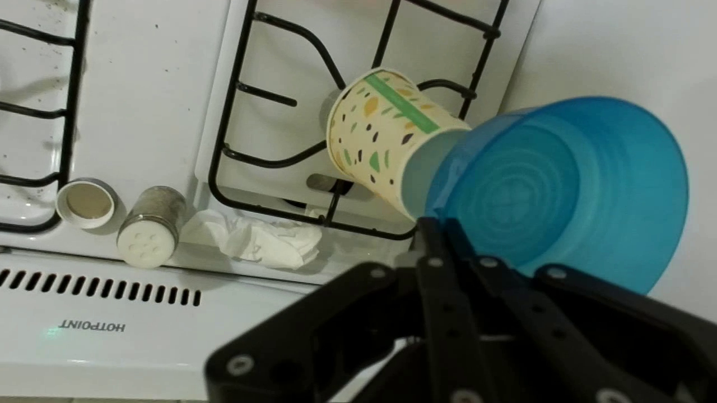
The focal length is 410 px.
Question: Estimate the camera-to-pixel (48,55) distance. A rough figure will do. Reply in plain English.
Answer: About 14 inches.

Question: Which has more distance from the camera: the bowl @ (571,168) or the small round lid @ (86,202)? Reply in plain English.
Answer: I think the small round lid.

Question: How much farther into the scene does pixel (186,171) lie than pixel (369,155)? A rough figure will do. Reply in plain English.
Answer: Roughly 5 inches farther from the camera.

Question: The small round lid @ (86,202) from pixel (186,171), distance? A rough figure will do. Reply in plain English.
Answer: I'd say 3 inches.

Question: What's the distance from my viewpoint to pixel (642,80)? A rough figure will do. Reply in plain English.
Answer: Around 14 inches.

